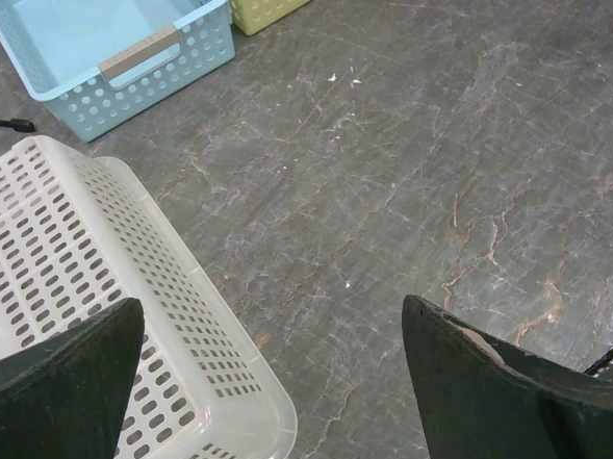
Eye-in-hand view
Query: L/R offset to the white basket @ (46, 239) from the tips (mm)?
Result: Close to 160 mm to the left.
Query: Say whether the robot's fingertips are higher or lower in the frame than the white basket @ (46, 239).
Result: In the frame, the robot's fingertips appear lower than the white basket @ (46, 239).
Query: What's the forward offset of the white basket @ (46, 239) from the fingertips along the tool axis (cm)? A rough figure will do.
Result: Approximately 13 cm.
